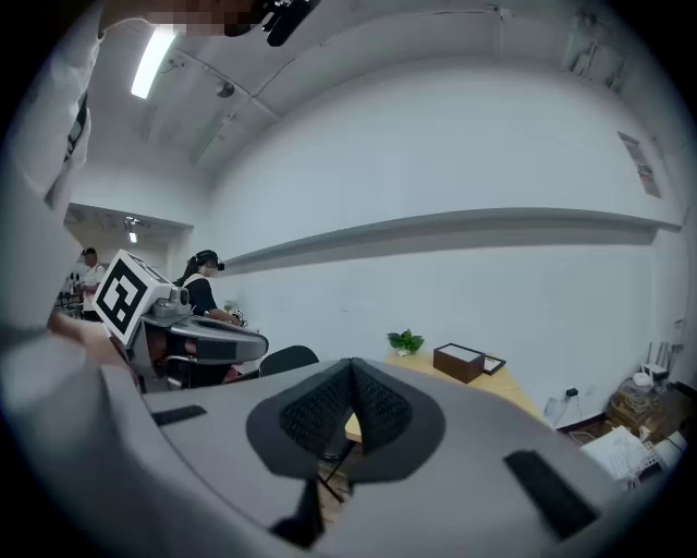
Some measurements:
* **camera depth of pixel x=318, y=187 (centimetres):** 105.9
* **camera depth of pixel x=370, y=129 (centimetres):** 90.2
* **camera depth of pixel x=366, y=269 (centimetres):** 105.9
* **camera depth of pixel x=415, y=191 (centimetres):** 78.4
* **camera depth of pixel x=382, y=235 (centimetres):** 101.5
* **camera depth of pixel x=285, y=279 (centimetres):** 137.7
